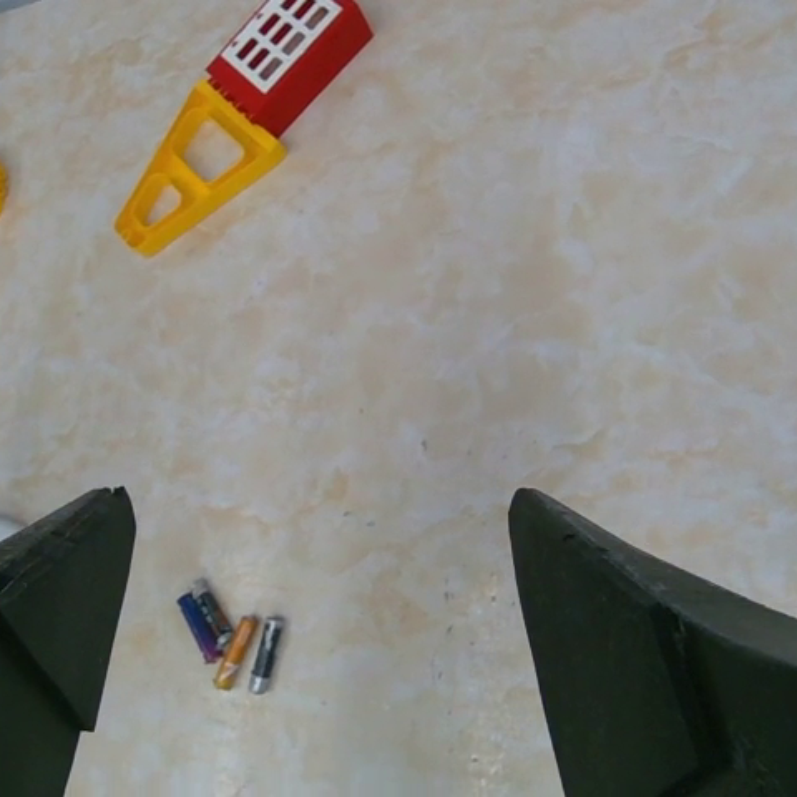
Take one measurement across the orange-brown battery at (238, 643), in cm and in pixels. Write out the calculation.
Real span ≈ 4.4 cm
Opposite edges: (221, 687), (249, 616)
Apparent span = √((249 - 221)² + (687 - 616)²) = 76 px
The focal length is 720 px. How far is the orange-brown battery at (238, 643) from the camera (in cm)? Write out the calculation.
Depth = focal length × real span / apparent span = 720 × 4.4 / 76 = 41.7 cm
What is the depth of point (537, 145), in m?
0.422
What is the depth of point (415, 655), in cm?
38.3
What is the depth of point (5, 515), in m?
0.516
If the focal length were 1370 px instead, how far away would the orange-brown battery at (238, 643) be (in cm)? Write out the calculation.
Depth = focal length × real span / apparent span = 1370 × 4.4 / 76 = 79.3 cm
